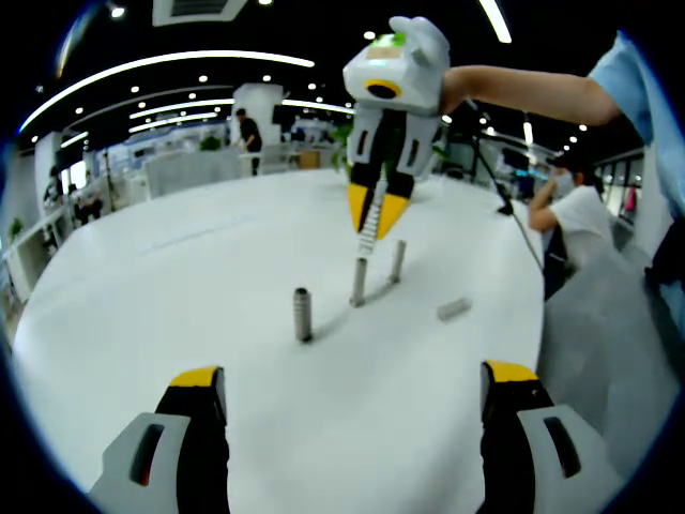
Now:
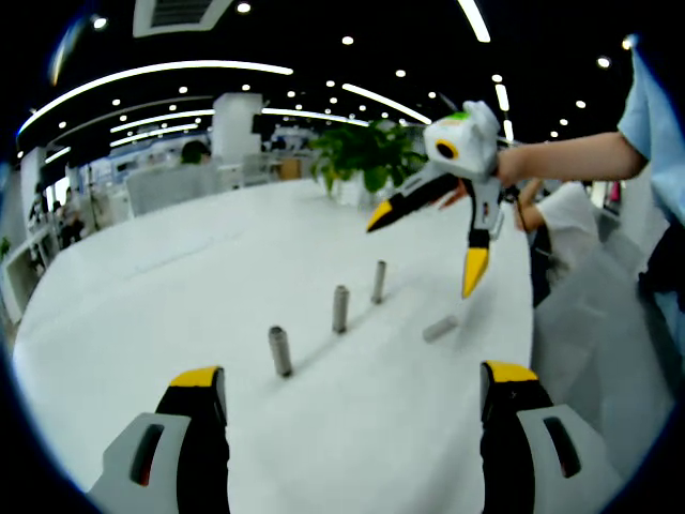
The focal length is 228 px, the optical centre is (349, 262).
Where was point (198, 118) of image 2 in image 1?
[217, 107]
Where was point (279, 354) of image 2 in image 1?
[302, 317]
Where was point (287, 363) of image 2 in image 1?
[308, 327]
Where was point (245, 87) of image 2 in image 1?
[266, 78]
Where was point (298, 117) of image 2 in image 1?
[318, 109]
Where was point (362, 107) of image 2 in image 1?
hidden
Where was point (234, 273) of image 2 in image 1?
[255, 249]
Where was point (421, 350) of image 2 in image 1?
[434, 329]
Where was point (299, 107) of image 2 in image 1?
[319, 100]
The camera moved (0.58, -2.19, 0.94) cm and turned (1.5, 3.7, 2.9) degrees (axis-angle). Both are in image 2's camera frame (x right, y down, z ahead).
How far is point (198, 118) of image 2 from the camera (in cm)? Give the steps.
Match in image 1: (217, 107)
Lens distortion: too large to triangulate
Depth by eye ~ 392.2 cm
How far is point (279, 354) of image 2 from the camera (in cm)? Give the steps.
Match in image 1: (302, 317)
Lens distortion: too large to triangulate
Depth by eye ~ 16.9 cm
